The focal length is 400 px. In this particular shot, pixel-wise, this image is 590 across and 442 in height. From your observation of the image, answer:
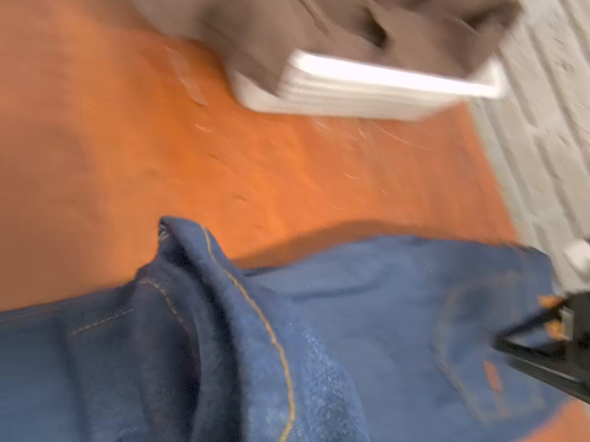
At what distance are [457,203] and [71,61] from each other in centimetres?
48.0

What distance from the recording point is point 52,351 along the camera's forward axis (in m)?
0.231

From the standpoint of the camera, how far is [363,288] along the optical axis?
394 millimetres

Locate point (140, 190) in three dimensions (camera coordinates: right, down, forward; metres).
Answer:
(-0.122, -0.021, 0.310)

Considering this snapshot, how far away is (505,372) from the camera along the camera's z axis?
0.461m

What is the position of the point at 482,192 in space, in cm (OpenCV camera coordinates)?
(28.0, -3.5, 62.3)

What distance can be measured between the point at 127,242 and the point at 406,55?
315 millimetres

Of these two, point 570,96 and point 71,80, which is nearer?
point 71,80

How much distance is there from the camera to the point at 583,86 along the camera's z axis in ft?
2.122

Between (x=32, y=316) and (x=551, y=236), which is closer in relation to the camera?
(x=32, y=316)

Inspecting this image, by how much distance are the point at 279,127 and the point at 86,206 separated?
0.210 m

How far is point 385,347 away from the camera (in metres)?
0.387

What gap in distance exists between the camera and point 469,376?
0.433 metres

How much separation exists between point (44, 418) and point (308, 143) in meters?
0.331

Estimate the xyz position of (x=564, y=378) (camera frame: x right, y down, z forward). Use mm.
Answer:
(229, 127, 336)

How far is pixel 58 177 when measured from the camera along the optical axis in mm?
279

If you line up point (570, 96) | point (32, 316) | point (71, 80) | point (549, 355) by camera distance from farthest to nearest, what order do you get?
point (570, 96) > point (549, 355) > point (71, 80) > point (32, 316)

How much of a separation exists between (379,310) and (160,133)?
25.7 cm

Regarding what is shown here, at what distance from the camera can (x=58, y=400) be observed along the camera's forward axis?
0.733ft

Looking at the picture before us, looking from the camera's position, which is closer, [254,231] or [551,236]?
[254,231]

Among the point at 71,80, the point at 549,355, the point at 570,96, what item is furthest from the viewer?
the point at 570,96

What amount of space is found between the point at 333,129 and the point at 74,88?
265 millimetres

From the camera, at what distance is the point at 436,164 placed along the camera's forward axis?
0.575m
